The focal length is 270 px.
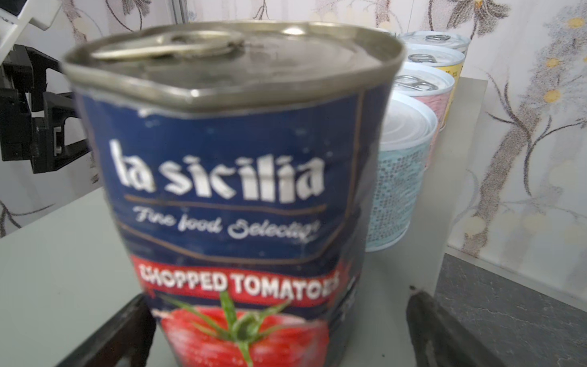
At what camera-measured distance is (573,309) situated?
0.522 m

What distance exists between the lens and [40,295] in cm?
12.9

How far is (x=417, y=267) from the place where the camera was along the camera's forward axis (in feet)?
0.481

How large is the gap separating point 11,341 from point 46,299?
1.7 centimetres

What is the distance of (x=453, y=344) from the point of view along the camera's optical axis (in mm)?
78

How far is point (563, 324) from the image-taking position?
50.0 centimetres

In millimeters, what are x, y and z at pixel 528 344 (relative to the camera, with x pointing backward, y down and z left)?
(-476, 234, -368)

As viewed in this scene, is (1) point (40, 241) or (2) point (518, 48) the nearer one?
(1) point (40, 241)

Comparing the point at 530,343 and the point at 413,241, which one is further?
the point at 530,343

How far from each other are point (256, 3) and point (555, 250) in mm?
774

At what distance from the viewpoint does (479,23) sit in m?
0.438

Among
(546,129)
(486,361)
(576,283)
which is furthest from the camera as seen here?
(576,283)

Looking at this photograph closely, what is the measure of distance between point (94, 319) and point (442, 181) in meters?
0.219

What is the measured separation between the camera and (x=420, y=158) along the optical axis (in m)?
0.133

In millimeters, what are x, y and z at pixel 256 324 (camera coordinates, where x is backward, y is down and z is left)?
(-70, 32, 9)

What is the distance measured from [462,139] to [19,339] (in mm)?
315

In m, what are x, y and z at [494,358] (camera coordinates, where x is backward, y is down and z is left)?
(-0.076, 0.040, -0.050)

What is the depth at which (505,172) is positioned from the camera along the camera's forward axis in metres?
0.527

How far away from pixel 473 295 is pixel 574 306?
0.165m

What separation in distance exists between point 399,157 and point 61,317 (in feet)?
0.536

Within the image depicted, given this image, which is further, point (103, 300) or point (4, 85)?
point (4, 85)

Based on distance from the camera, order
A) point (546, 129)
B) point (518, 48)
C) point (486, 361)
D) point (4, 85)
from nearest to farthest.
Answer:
point (486, 361), point (4, 85), point (518, 48), point (546, 129)

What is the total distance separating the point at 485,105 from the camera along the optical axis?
0.491 m
